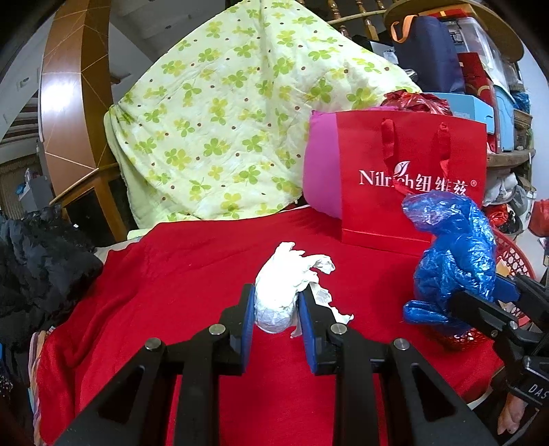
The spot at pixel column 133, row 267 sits 58.2 cm from the camera.
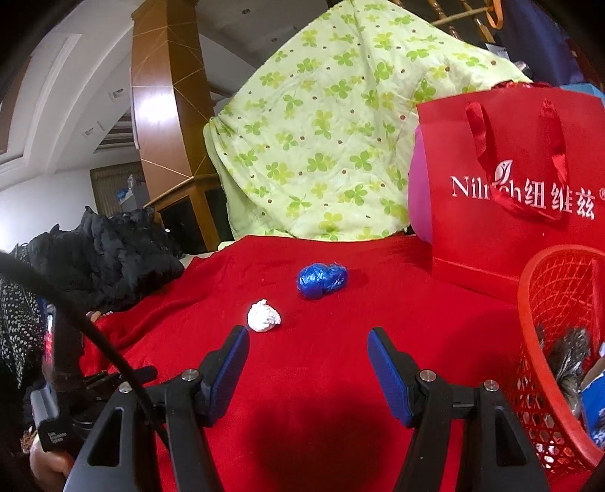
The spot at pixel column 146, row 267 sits 60.8 cm from the camera.
